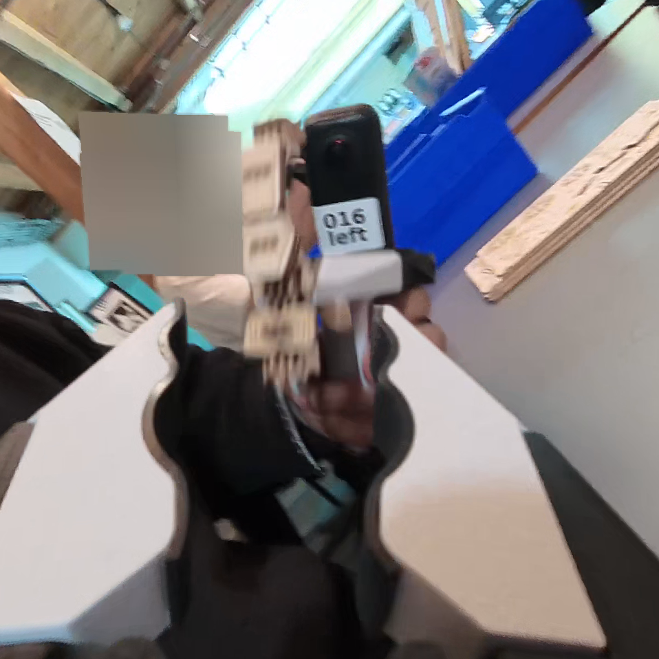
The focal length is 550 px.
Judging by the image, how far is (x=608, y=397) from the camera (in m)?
0.25

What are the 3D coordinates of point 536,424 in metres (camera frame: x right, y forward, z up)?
(0.096, 0.270, -0.047)

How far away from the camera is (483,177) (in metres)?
0.60

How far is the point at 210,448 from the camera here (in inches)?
17.10

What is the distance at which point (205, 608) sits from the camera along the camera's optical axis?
0.893ft

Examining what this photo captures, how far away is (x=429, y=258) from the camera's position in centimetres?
26.6

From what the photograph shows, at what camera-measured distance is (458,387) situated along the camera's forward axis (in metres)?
0.10

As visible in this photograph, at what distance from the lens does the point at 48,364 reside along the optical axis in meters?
0.38

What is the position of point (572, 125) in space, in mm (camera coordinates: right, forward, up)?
(263, 653, 221)

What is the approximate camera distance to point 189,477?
43.5cm

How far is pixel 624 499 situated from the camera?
19.9 centimetres

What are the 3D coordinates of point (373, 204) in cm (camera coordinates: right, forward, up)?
(2.3, 32.6, 7.0)
